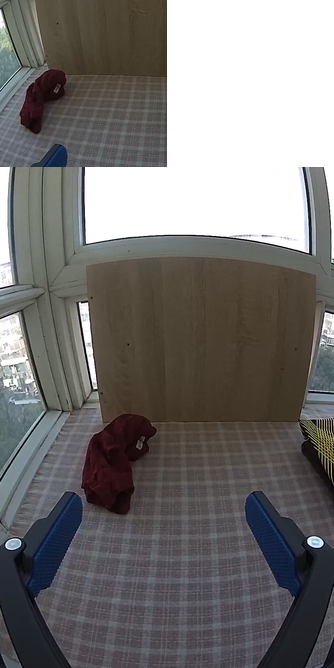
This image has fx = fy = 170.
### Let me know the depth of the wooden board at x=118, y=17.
19 inches

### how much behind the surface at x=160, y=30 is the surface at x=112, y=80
5 inches

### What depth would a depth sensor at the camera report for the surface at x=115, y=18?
19 inches

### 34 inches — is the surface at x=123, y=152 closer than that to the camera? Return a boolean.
true

